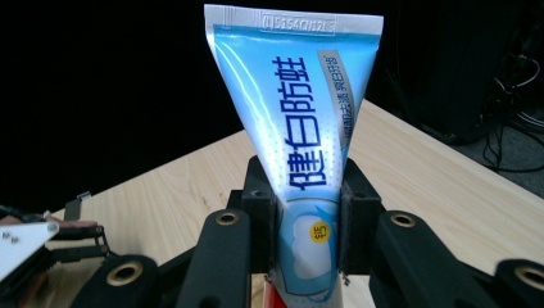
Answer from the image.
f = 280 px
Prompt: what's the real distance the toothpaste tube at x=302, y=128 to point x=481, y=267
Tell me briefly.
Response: Around 298 mm, point to point.

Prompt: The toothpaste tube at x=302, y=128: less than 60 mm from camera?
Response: No

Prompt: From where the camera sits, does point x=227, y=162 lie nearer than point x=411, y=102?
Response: Yes

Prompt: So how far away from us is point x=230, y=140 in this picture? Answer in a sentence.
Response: It's about 484 mm away.

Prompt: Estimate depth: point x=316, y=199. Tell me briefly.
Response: About 80 mm from the camera.

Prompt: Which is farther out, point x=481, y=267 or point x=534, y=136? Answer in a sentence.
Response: That would be point x=534, y=136.

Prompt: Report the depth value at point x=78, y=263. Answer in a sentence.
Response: The camera is 342 mm from point x=78, y=263.

